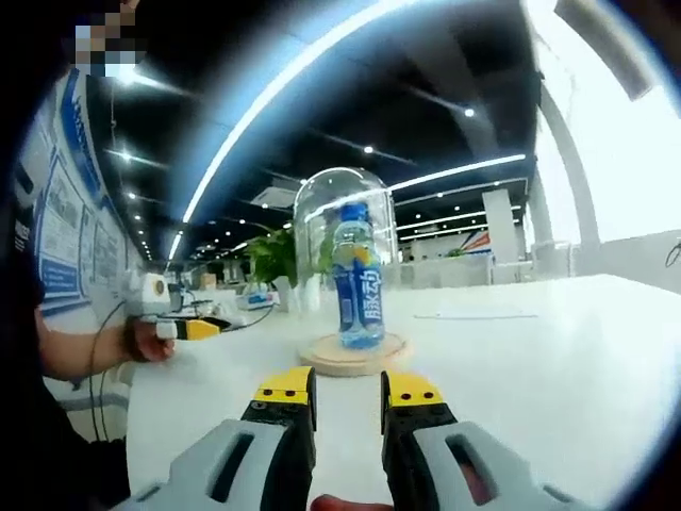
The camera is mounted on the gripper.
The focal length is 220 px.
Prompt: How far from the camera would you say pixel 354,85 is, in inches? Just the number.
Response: 77.9

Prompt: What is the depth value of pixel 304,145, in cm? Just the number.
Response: 295.3

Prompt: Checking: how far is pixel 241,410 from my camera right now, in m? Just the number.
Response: 0.166

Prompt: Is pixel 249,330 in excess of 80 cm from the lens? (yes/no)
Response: No

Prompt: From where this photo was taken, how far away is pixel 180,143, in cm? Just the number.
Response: 214.8

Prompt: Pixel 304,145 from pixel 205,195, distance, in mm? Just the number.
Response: 2310

